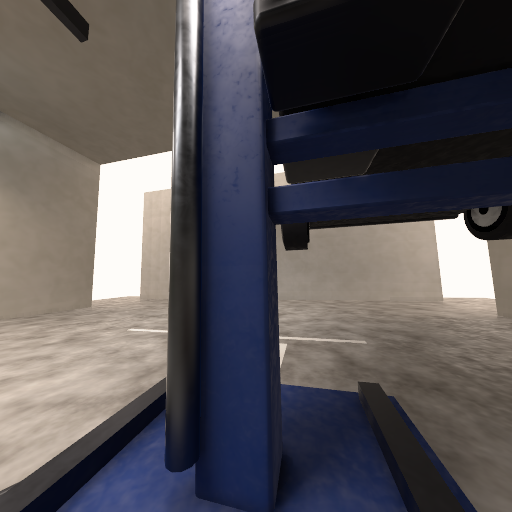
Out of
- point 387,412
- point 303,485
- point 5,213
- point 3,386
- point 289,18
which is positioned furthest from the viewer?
point 5,213

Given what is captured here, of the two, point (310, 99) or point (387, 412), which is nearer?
point (310, 99)

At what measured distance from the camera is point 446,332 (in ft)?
7.725

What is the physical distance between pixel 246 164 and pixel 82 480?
111.7 cm

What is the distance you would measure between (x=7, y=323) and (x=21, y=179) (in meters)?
2.843

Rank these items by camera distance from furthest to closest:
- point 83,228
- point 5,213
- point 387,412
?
point 83,228
point 5,213
point 387,412

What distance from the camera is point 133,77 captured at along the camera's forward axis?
3.238m

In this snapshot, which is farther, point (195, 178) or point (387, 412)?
point (387, 412)

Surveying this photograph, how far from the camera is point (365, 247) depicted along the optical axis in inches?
219.71

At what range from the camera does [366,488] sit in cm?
59.9

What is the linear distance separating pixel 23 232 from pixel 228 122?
5.733m

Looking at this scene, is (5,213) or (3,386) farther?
(5,213)

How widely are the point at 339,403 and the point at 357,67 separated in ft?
4.305

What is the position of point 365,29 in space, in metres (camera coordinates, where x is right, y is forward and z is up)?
(0.226, 0.412, 0.467)

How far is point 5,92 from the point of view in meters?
3.449

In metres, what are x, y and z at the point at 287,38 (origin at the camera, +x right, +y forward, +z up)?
(0.067, 0.425, 0.462)

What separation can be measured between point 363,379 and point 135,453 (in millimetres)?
1313

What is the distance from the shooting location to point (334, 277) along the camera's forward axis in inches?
224.51

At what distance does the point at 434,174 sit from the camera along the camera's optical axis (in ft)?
1.831

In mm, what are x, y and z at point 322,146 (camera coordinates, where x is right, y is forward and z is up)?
(234, 705, 386)

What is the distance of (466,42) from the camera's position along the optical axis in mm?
509

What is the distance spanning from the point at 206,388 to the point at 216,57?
1119 mm

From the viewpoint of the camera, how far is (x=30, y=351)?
200.1 centimetres
